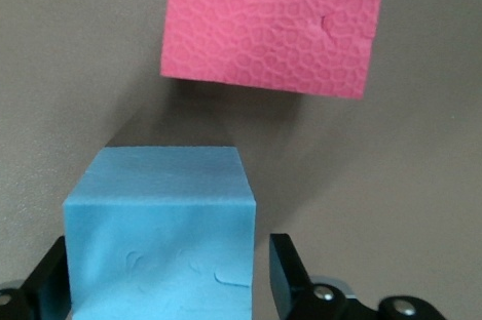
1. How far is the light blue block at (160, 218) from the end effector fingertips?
About 4.9 centimetres
